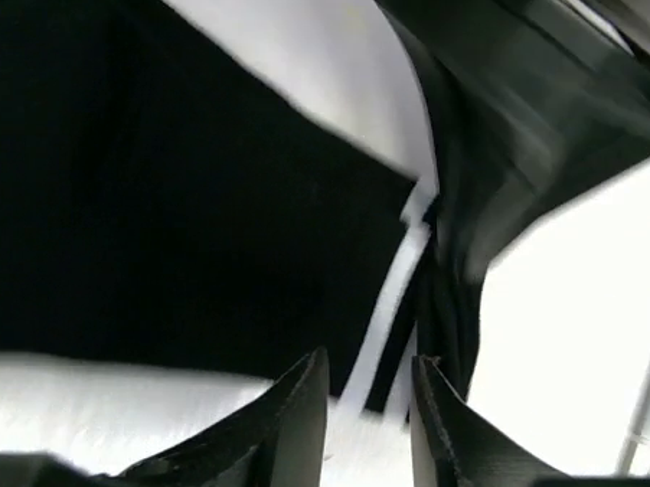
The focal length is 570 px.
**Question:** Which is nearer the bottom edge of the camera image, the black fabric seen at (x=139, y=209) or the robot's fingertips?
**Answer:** The robot's fingertips.

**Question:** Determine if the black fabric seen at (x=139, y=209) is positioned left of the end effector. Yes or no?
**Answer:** Yes.

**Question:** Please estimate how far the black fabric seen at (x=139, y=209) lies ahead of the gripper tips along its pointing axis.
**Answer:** 4.2 centimeters.

